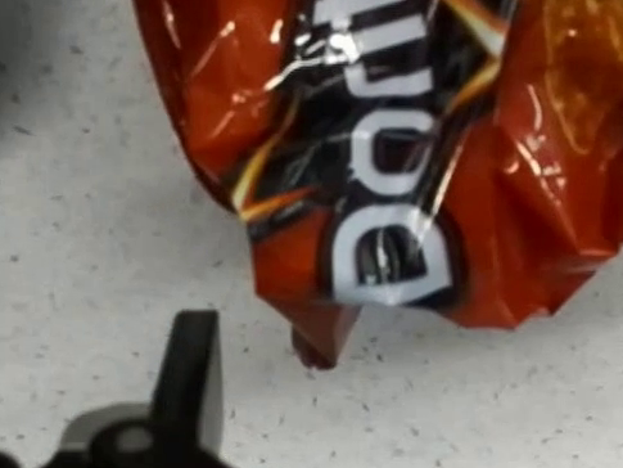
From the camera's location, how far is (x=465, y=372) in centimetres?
24.7

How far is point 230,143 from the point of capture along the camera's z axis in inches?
6.29

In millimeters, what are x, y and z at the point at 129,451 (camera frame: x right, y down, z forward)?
(-22, 26, 112)

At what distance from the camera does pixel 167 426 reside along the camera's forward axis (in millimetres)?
120

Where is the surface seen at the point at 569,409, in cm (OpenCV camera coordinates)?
(6.9, 4.7, 25.1)

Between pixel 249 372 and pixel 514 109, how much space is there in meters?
0.12

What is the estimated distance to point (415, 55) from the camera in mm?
152

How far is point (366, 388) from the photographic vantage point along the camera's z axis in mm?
252

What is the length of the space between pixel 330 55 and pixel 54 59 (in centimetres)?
7.8

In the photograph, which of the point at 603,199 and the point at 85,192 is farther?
the point at 85,192

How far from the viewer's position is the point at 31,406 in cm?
26.1

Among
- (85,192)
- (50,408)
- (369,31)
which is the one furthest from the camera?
(50,408)

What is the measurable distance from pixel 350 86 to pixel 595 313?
0.11 meters

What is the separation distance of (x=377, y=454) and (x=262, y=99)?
0.452 ft

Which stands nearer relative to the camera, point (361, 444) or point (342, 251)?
point (342, 251)

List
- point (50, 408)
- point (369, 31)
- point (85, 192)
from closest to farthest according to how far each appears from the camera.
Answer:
point (369, 31), point (85, 192), point (50, 408)

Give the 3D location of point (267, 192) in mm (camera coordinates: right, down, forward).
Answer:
(-7, -7, 159)

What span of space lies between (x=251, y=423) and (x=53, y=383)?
0.06 m

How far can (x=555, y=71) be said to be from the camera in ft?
0.51

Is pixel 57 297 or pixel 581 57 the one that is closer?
pixel 581 57

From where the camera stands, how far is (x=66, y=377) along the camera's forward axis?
0.25m

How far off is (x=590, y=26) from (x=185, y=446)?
3.70 inches

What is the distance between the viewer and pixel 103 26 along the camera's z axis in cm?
19.9
